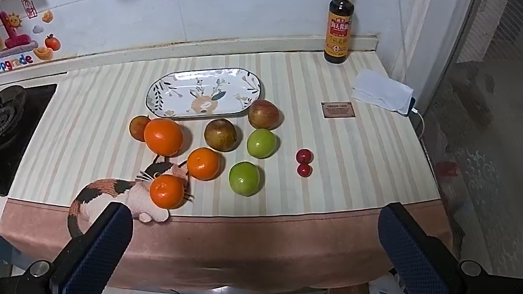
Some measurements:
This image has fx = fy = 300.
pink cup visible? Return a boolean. false
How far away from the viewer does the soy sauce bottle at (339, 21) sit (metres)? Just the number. 0.672
